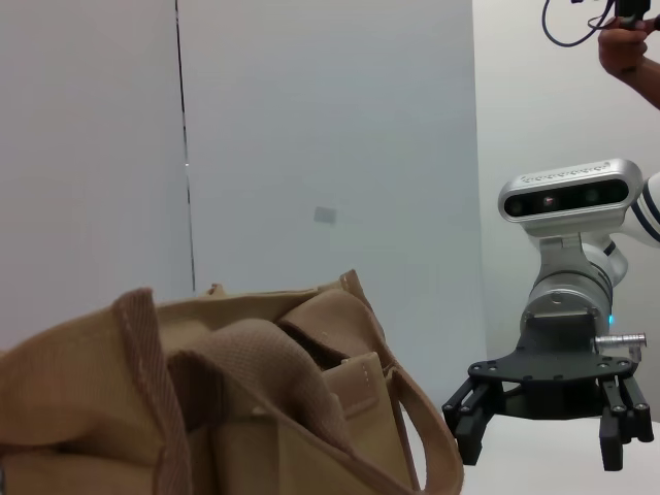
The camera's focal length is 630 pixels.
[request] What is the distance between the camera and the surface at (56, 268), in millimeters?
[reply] 683
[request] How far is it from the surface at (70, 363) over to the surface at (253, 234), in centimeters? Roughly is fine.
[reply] 72
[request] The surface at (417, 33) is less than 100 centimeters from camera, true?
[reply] Yes
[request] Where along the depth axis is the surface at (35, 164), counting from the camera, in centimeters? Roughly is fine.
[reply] 67
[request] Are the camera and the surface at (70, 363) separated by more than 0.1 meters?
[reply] Yes
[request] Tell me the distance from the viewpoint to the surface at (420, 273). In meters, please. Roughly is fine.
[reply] 0.86
